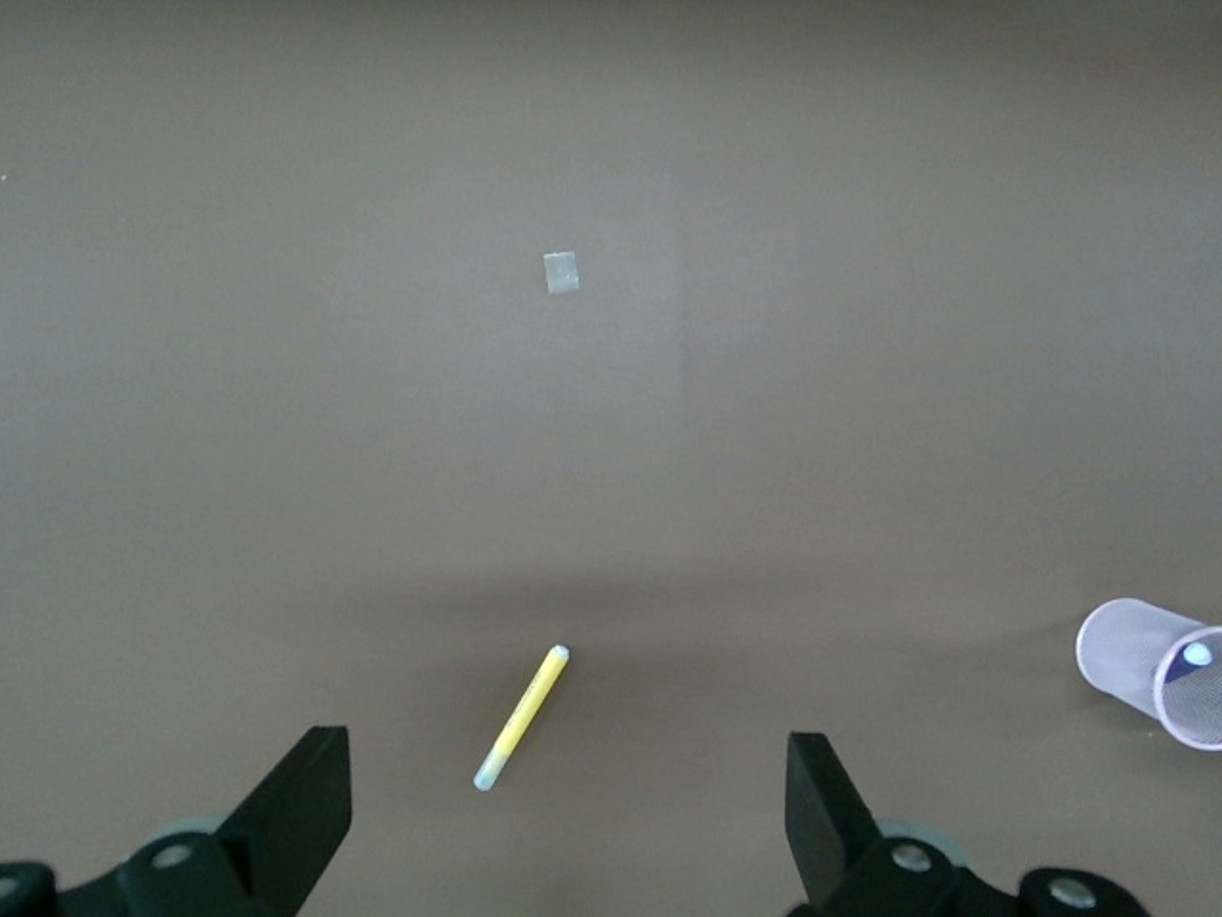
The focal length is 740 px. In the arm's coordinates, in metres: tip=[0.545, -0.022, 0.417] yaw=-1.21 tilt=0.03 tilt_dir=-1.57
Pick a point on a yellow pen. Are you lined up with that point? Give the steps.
Yellow pen: pixel (554, 663)
Going straight down, the gripper lands at: (589, 493)
Error right in the image ≈ -0.030 m
Error up in the image ≈ -0.133 m
Image right, in the arm's axes = (cos(yaw), sin(yaw)) = (cos(-1.21), sin(-1.21)) = (0.353, -0.936)
Image up, in the arm's axes = (-sin(yaw), cos(yaw)) = (0.936, 0.353)
Move = error right * image right + error up * image up = -0.030 * (0.353, -0.936) + (-0.133) * (0.936, 0.353) = (-0.135, -0.019) m
New position = tip + move = (0.545, -0.022) + (-0.135, -0.019) = (0.410, -0.041) m
Length of the move = sqrt((-0.135)^2 + (-0.019)^2) = 0.136 m
Lined up (within 0.02 m)? 0.136 >= 0.02, so no
